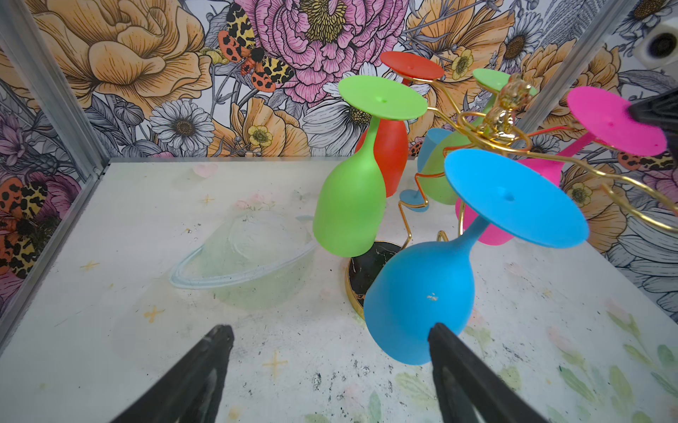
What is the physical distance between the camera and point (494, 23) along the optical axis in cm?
55.9

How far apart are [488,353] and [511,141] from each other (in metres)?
0.331

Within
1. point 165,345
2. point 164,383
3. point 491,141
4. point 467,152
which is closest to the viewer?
point 164,383

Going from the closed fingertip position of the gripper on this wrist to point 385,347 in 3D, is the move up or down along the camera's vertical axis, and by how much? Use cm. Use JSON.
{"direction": "down", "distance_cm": 7.3}

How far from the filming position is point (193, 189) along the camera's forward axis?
19.91 inches

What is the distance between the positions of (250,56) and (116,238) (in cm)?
40.0

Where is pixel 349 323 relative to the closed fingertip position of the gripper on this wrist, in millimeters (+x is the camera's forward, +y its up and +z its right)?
(279, -124, 31)

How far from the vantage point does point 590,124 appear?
0.186m

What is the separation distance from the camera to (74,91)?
0.457m

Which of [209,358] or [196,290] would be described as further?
[196,290]

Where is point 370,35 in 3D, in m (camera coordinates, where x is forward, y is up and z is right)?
(0.513, 0.340, 0.087)

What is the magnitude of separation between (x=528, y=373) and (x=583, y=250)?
401 mm

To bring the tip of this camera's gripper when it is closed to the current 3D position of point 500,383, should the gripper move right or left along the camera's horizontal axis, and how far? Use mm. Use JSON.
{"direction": "right", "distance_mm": 49}

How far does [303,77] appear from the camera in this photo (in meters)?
0.538

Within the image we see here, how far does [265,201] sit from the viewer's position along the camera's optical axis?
1.696ft

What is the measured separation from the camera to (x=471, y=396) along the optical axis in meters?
0.074

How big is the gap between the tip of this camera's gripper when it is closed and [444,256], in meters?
0.116

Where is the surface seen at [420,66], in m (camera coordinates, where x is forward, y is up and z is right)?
(0.280, 0.151, 0.106)

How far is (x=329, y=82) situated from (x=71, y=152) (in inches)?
21.97

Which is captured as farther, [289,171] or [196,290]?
[289,171]

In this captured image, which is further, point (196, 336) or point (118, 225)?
point (118, 225)

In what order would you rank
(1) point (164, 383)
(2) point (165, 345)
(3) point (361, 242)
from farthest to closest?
(2) point (165, 345) > (3) point (361, 242) > (1) point (164, 383)

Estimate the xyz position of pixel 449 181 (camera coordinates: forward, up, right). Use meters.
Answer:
(0.128, 0.011, 0.064)

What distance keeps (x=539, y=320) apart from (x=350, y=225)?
0.436 meters

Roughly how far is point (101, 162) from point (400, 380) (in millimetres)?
720

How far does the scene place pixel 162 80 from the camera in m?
0.479

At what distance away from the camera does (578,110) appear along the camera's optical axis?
194 mm
